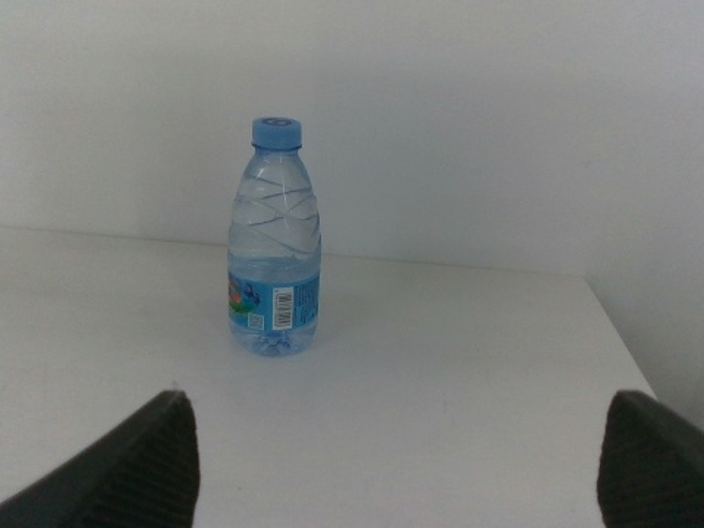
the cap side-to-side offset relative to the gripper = Left: 6.6 centimeters
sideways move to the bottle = Left: 6.9 centimeters
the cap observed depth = 42.4 centimeters
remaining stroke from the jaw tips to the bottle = 32.1 centimeters
